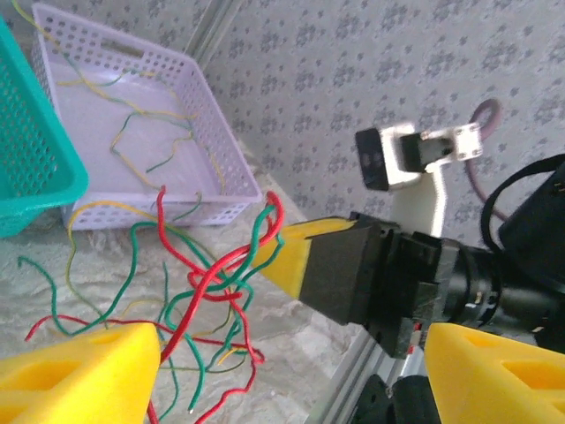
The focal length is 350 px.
### If you want to line up with the teal basket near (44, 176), is it a left or a right move?
I'd say left.

### How far forward of the tool tip is the teal basket, along the tool axis?
10.0 inches ahead.

